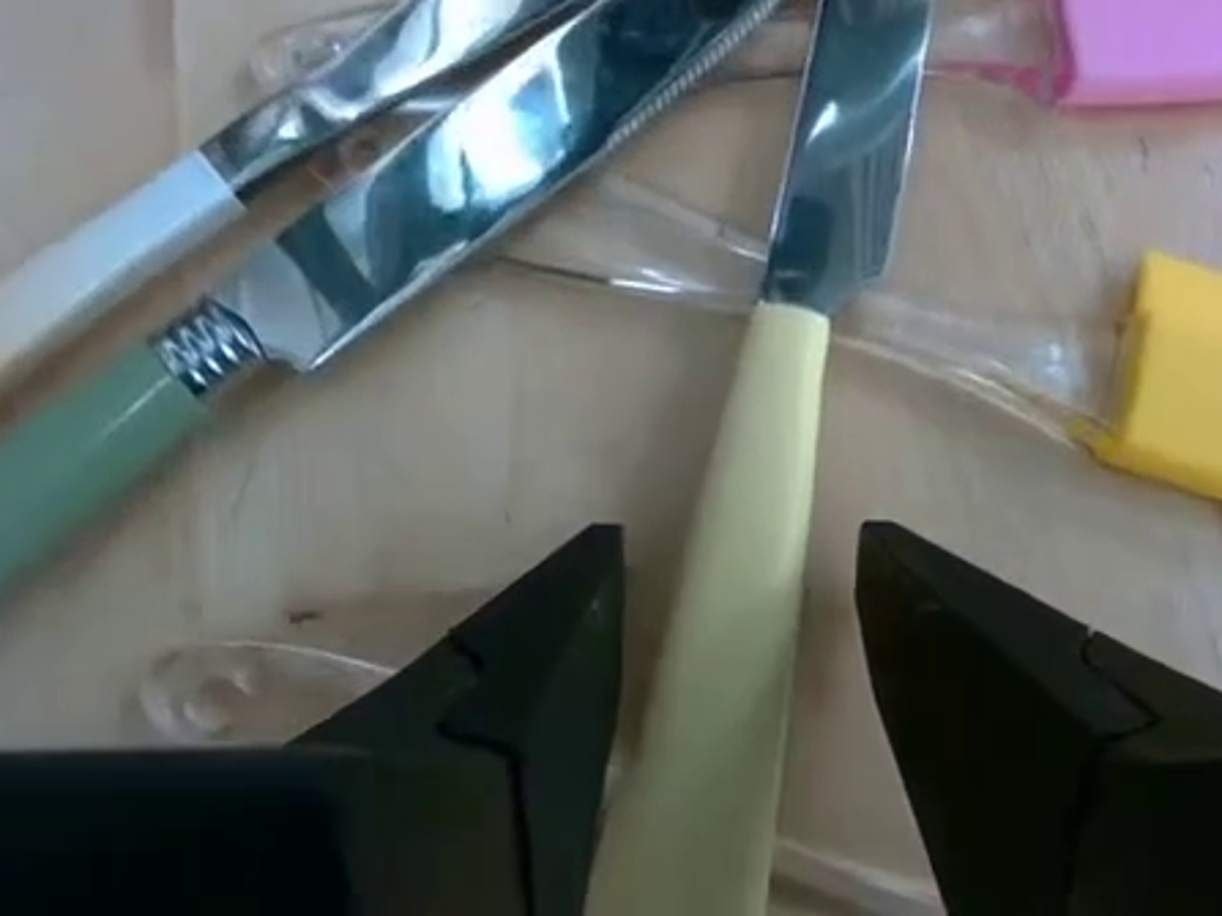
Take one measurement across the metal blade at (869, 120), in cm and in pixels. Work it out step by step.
True size: about 1.6 cm
Edge pixels: (800, 107), (910, 129)
Size in the image = sqrt((910 - 800)^2 + (129 - 107)^2) = 112 px
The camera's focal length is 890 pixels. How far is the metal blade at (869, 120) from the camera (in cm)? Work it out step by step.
Distance from the camera = focal length * true size / size in the image = 890 * 1.6 / 112 = 12.7 cm
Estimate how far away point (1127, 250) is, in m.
0.124
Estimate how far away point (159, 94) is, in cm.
12.5
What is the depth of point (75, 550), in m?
0.110
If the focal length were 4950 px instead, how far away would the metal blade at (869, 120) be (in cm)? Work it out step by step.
Distance from the camera = focal length * true size / size in the image = 4950 * 1.6 / 112 = 70.7 cm
